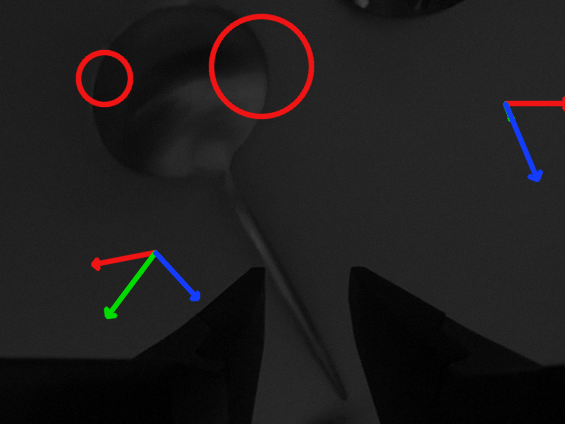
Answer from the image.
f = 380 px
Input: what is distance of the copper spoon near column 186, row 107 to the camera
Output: 0.108 m
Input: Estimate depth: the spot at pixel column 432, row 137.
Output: 0.162 m
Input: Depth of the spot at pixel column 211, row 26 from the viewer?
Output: 0.101 m
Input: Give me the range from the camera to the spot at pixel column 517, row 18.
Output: 0.156 m
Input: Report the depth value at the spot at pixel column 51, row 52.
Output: 0.094 m
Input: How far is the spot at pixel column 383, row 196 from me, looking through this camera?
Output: 0.164 m
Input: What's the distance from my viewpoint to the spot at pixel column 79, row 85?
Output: 0.099 m
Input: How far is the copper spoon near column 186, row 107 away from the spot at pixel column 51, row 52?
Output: 0.036 m
